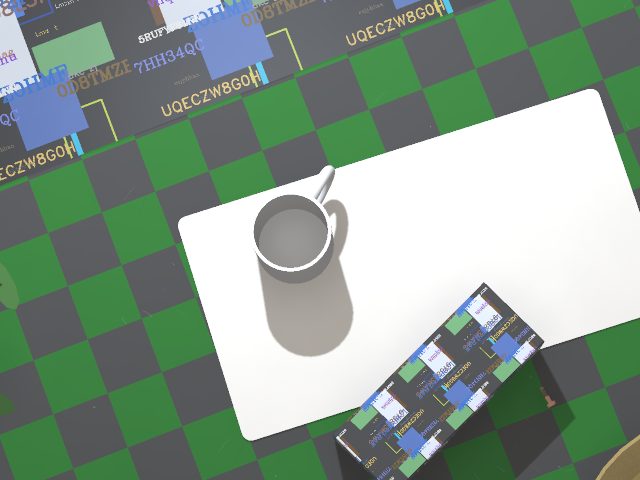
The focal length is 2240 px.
how far between the mug seen at (295, 232) and the box seen at (439, 388)
In m, please. A rough figure will do.

0.2 m

Is the spot at pixel (533, 344) less than 1 m out from the lens?
A) No B) Yes

A) No

the depth at the mug seen at (295, 232)?
A) 3.7 m B) 2.0 m

B) 2.0 m

distance from the spot at pixel (100, 417) to the spot at pixel (82, 211), in m? A rough figure will do.

0.2 m

What is the distance between the camera and the spot at pixel (100, 417)?
A) 2.0 m B) 1.2 m

A) 2.0 m

How far do you reckon the spot at pixel (136, 253) is from the spot at pixel (533, 344)?
A) 0.5 m B) 0.7 m C) 1.0 m D) 0.4 m

D) 0.4 m

depth from camera for the box seen at (439, 388)
A) 1.9 m B) 4.0 m

A) 1.9 m

depth of the spot at pixel (136, 253)
A) 2.0 m B) 4.2 m C) 8.8 m

A) 2.0 m

